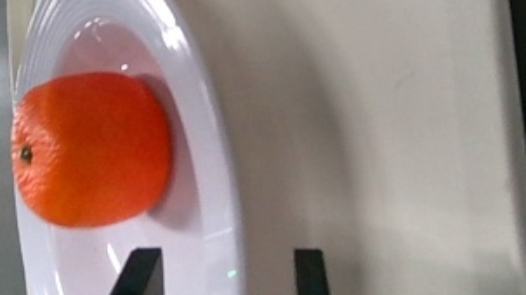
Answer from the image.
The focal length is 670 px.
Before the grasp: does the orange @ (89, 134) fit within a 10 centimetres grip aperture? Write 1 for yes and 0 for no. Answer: 1
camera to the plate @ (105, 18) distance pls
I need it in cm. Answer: 29.4
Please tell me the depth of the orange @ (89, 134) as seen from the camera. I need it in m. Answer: 0.272
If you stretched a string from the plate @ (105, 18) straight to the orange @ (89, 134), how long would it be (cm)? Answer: 5.3
